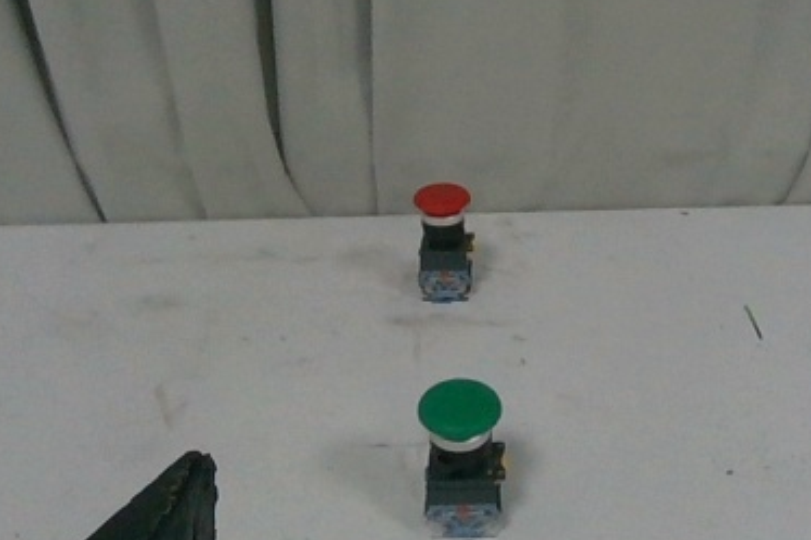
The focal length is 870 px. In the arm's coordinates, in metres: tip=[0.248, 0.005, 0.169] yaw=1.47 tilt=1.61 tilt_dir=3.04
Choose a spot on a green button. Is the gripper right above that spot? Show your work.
Green button: pixel (458, 408)
Spot straight below the gripper: below the picture
Error right in the picture ≈ -0.015 m
Error up in the picture ≈ 0.232 m
Picture right, in the arm's axes = (cos(yaw), sin(yaw)) = (cos(1.47), sin(1.47)) = (0.101, 0.995)
Picture up, in the arm's axes = (-sin(yaw), cos(yaw)) = (-0.995, 0.101)
Move = error right · picture right + error up · picture up = -0.015 · (0.101, 0.995) + 0.232 · (-0.995, 0.101) = (-0.232, 0.009) m
New position = tip + move = (0.248, 0.005) + (-0.232, 0.009) = (0.016, 0.014) m
Distance to move = √((-0.232)² + 0.009²) = 0.232 m
Lined up (within 0.02 m)? 0.232 ≥ 0.02, so no
